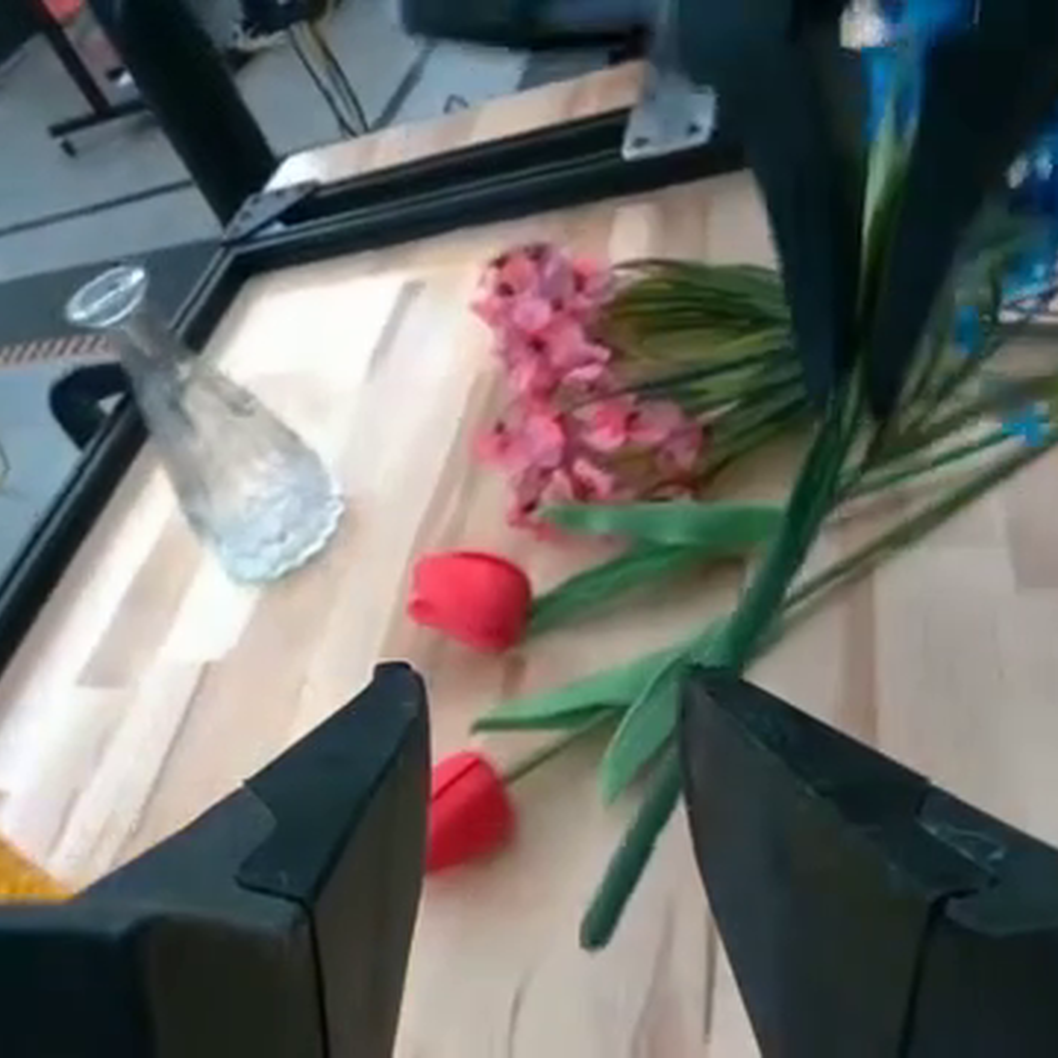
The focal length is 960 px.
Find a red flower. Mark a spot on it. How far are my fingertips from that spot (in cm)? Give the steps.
Where the fingertips would meet: pixel (558, 704), depth ≈ 11.0 cm
Red flower: pixel (471, 589), depth ≈ 35.1 cm
Forward = object depth − fingertip depth = 35.1 − 11.0 = 24.1 cm
Right of the fingertips ≈ -0.9 cm
Down from the fingertips ≈ 0.0 cm
Distance = √(forward² + right² + down²) = √(24.1² + (-0.9)² + 0.0²) = 24.1 cm
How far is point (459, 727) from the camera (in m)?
0.350
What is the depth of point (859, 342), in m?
0.188
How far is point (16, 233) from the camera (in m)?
3.602
